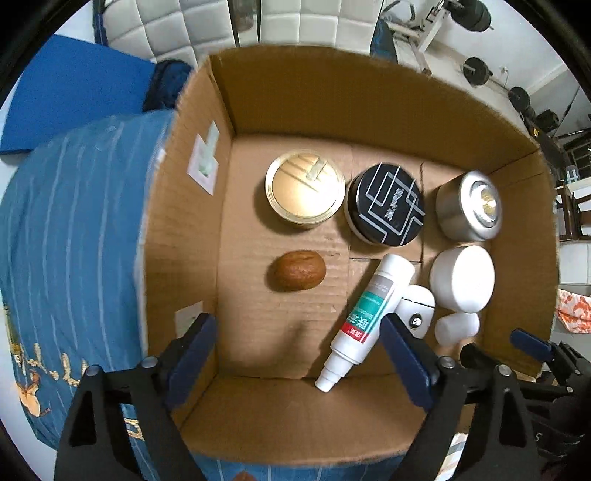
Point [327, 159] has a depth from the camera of 187 millimeters.
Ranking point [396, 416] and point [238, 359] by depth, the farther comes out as point [238, 359].
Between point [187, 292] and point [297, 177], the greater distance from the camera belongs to point [297, 177].
